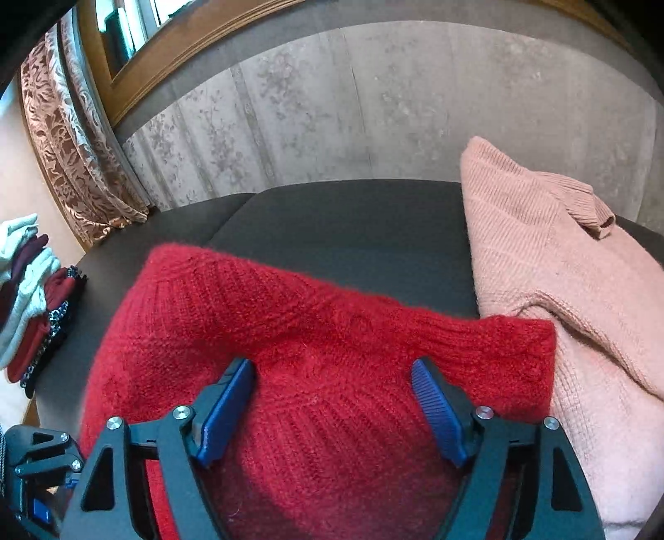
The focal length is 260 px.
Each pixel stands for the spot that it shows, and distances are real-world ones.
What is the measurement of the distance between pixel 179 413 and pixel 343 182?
0.42 metres

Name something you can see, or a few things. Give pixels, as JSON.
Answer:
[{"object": "lace curtain", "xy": [62, 137]}, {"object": "pink sweater", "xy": [560, 291]}, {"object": "dark leather seat", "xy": [345, 224]}, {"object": "red sweater", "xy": [316, 332]}, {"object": "wood-framed window", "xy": [137, 54]}]

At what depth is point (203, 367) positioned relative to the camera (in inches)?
4.69

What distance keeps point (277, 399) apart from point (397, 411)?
0.174ft

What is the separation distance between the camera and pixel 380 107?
31.1cm

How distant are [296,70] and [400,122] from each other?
0.19m

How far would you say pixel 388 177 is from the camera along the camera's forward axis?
1.298ft

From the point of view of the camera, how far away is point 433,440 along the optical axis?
8.5 cm

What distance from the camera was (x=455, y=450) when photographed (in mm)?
64

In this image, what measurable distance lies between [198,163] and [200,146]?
0.146 feet

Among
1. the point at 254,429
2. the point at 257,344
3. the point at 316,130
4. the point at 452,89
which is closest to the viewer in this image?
the point at 254,429

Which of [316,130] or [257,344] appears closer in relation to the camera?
[257,344]

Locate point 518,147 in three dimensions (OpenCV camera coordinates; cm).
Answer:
(28.0, -21.6, 26.8)

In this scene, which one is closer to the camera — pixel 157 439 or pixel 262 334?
pixel 157 439

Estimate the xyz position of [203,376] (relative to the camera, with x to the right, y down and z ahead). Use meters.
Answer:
(-0.070, 0.046, 0.118)

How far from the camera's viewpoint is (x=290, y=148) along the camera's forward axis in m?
0.41

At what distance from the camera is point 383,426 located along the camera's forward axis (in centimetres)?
9.3

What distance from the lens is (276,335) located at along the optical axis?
132mm
